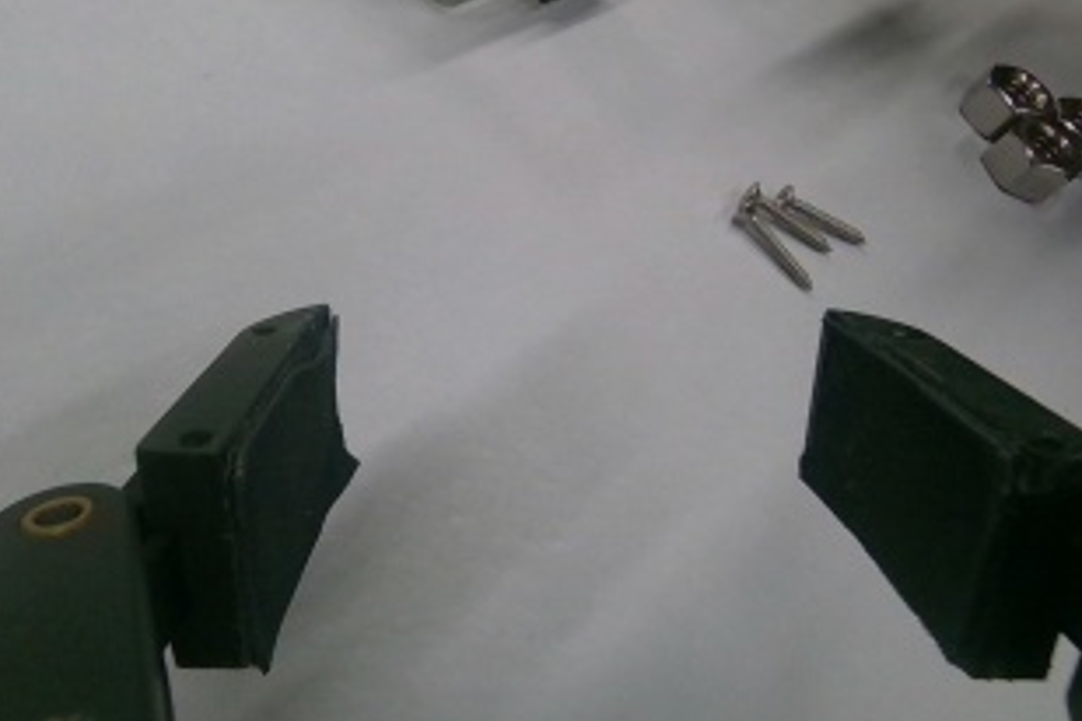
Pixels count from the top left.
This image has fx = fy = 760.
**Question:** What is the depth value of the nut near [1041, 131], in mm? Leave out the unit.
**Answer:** 209

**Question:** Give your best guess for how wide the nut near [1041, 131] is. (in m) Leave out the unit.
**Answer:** 0.02

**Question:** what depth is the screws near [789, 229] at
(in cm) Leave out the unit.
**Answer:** 18

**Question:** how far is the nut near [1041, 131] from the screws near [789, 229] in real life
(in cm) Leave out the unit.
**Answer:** 9

